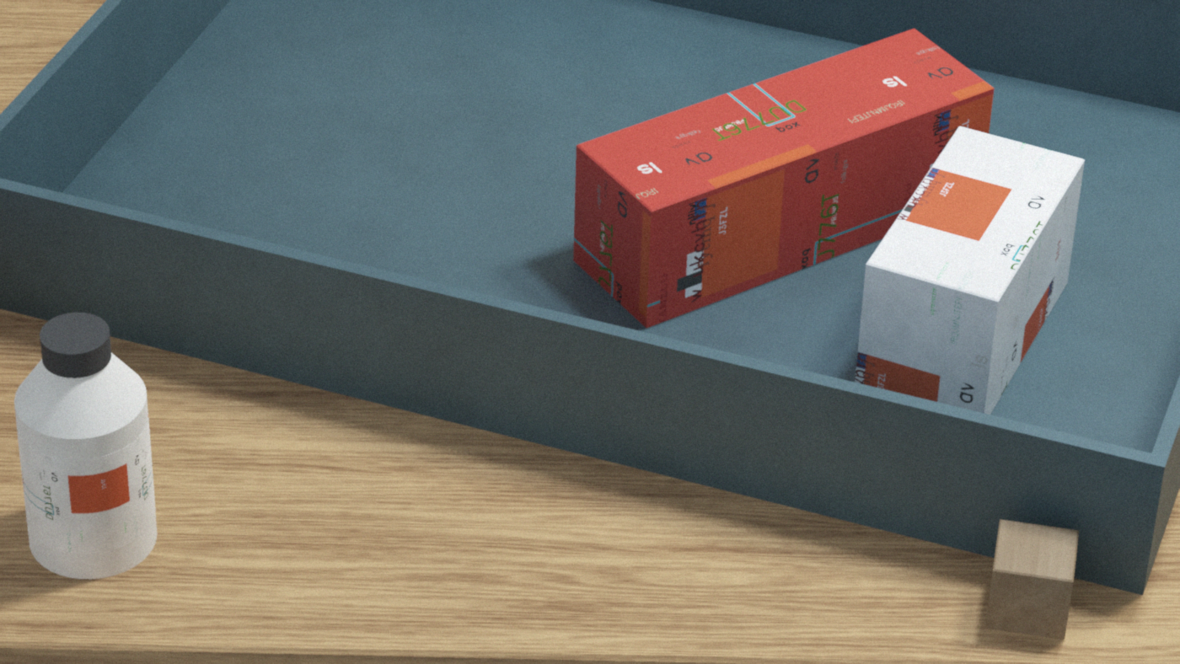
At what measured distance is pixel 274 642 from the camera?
1.42m

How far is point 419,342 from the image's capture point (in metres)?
1.53

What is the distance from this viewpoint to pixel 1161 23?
1.74m

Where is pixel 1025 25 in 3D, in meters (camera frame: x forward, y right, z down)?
(1.774, 0.238, -0.168)

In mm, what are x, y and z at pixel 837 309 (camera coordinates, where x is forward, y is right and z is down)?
(1621, 124, -11)

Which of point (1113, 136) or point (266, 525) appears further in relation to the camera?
point (1113, 136)

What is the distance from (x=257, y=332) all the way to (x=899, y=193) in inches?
13.41

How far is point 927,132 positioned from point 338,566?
1.298 feet

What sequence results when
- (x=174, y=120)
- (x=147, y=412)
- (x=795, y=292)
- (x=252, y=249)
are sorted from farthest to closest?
(x=174, y=120), (x=795, y=292), (x=252, y=249), (x=147, y=412)

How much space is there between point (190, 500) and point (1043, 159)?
44.9 cm

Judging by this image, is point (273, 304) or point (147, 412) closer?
point (147, 412)

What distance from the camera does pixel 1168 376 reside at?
1.58 meters

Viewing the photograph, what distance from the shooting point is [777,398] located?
1.47m

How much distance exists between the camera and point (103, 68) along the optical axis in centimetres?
169.9

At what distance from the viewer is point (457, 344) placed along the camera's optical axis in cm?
151.8

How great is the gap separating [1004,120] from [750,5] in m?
0.17

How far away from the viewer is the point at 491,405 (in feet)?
5.03
